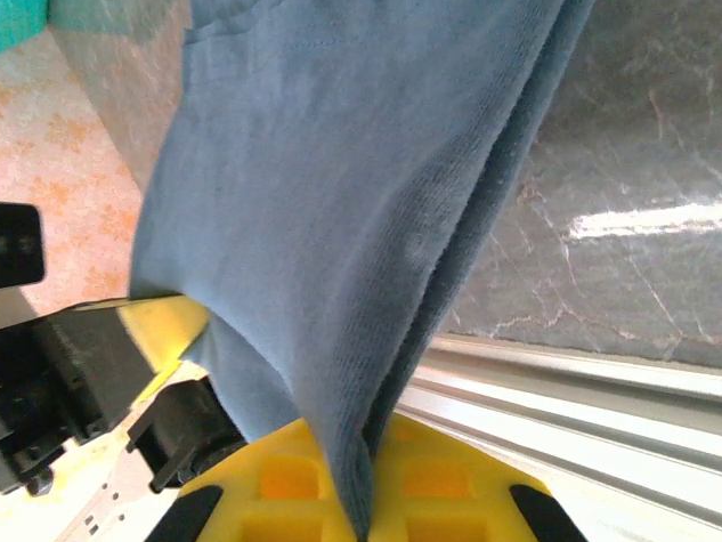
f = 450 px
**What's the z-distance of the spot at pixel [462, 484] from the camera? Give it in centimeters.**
It's about 6.9 centimeters away.

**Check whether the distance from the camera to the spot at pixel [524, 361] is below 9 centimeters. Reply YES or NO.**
NO

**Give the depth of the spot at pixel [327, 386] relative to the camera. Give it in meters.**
The camera is 0.078 meters from the spot at pixel [327, 386].

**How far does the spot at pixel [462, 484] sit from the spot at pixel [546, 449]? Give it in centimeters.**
That's roughly 17.7 centimeters.

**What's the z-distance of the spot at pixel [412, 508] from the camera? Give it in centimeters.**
Roughly 5.9 centimeters.

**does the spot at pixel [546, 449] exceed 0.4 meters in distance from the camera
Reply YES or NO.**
NO

